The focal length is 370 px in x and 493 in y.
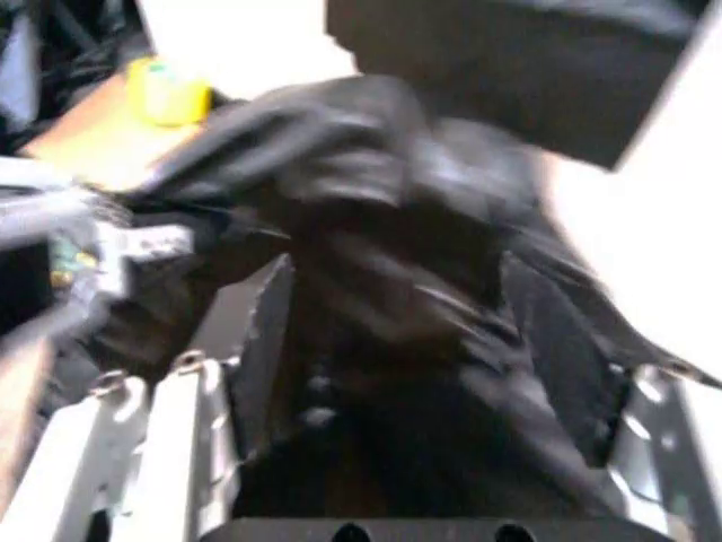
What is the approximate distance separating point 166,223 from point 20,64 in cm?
57.9

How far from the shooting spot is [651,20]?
0.902ft

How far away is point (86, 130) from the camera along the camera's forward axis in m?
0.592

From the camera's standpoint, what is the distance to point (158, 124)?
0.597m

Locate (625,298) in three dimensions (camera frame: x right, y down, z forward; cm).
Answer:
(34.6, 2.3, 46.2)

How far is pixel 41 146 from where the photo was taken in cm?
57.1

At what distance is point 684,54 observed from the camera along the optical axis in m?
0.279

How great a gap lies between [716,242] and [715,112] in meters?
0.113

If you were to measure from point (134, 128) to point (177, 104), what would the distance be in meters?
0.080

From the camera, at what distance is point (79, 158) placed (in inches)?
22.21

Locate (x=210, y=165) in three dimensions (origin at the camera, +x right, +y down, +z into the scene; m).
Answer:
(-0.070, -0.039, 0.176)

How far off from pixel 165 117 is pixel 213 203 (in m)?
0.497

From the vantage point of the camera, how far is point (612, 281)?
0.459 metres

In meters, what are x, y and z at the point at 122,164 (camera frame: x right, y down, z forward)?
(-0.362, -0.128, 0.563)

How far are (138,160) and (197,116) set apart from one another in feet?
0.362

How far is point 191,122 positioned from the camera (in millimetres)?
611

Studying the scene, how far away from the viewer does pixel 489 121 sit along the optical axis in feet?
1.239
